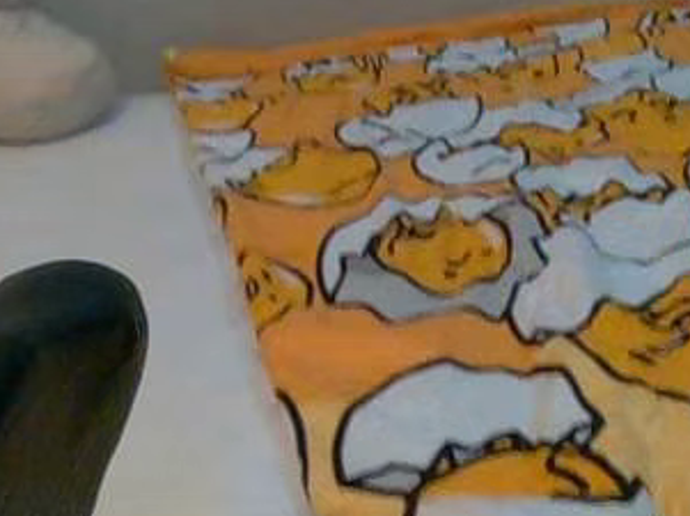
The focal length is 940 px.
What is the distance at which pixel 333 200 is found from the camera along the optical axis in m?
0.793

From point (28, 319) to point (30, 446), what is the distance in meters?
0.014

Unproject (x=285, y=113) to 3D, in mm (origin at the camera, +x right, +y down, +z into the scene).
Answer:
(-64, -158, 1019)

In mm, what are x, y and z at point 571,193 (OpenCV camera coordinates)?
(186, -53, 759)

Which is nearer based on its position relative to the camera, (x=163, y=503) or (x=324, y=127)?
(x=163, y=503)

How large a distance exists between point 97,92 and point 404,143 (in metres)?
0.382

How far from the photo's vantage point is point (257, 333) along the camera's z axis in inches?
23.92

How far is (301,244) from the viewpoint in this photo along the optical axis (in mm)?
721

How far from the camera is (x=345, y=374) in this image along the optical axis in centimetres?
54.9

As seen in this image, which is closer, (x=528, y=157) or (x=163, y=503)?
(x=163, y=503)

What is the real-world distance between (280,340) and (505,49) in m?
0.698

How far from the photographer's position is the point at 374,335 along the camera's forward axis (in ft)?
1.924

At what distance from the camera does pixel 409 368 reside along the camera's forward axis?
55.0 cm

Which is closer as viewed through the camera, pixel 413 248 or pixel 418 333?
pixel 418 333

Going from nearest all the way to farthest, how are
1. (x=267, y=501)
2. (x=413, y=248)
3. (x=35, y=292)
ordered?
(x=35, y=292) < (x=267, y=501) < (x=413, y=248)

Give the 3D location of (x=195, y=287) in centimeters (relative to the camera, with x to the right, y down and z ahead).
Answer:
(-10.9, 2.2, 69.0)

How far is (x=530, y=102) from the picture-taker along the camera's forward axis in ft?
3.208

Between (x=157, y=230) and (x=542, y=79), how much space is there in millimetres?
493

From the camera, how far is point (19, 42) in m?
1.019

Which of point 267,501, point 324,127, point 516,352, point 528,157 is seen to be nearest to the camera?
point 267,501

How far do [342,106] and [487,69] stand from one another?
0.638ft

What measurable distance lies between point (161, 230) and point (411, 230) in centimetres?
21.8

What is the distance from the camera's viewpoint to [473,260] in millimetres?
667
